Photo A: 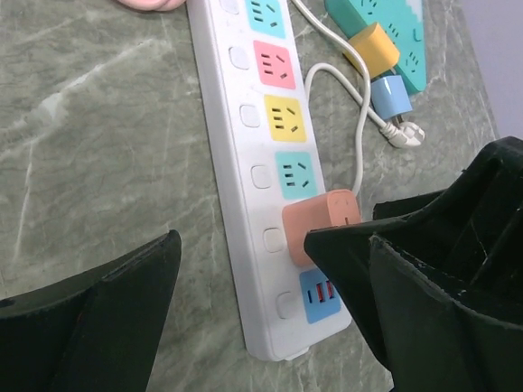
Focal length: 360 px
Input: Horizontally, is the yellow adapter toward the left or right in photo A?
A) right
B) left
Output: A) right
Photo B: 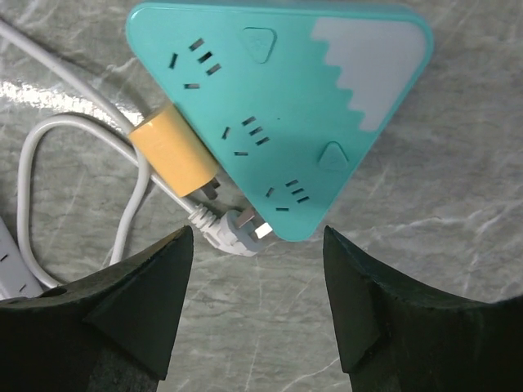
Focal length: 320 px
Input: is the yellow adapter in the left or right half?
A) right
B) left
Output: B) left
